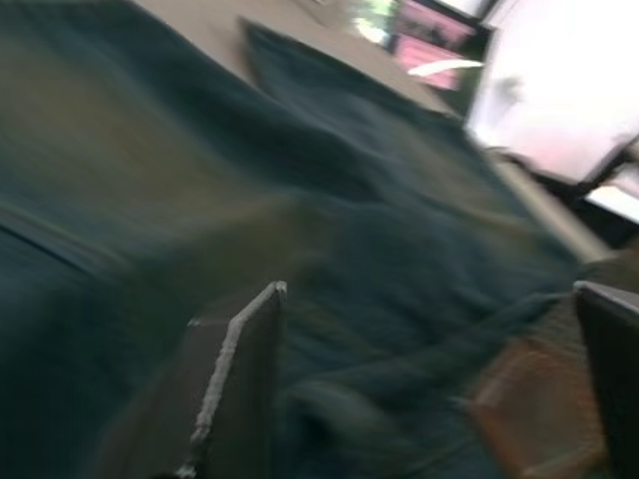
Input: Figure out the depth difference between the surface at [295, 5] and the closer surface at [169, 86]
Report lengths in meters. Round it. Digits only.
Output: 0.34
Input: Figure out the depth difference between the surface at [109, 169] and the closer surface at [461, 478]
Report lengths in meters. Round it. Digits only.
Output: 0.05
Input: Figure out the depth difference between the surface at [168, 95] and the closer surface at [47, 162]
Report lengths in meters. Round it. Digits only.
Output: 0.08
Input: how far the surface at [295, 5] from the surface at [47, 162]
Report lengths in meters. Round it. Digits only.
Output: 0.49
Input: the depth at the surface at [68, 351] (meters)? Round it. Digits only.
Output: 0.16
Input: How far are the surface at [461, 478] and the surface at [169, 86] from each other (meters)? Round it. Digits only.
Output: 0.23
